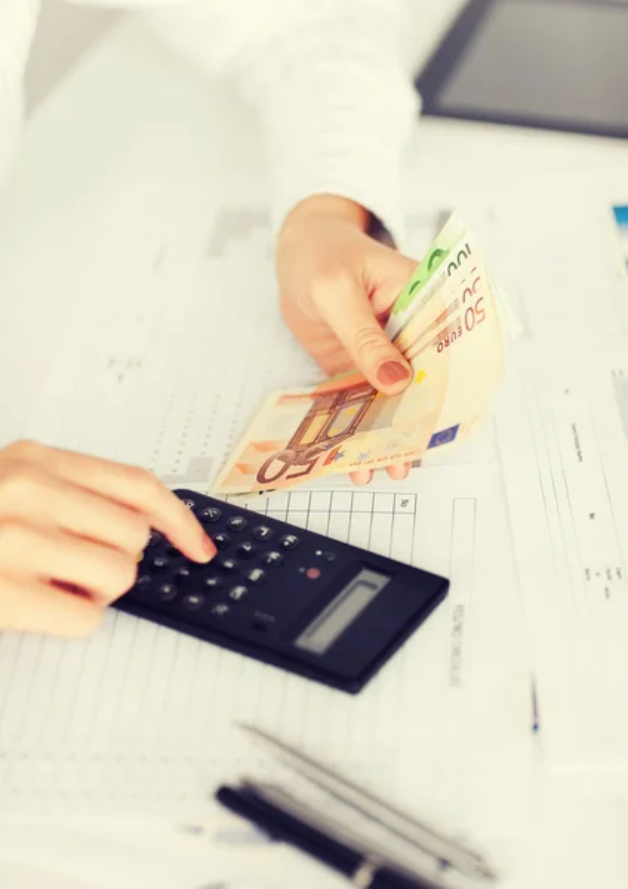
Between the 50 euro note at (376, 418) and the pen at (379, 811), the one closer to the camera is the pen.
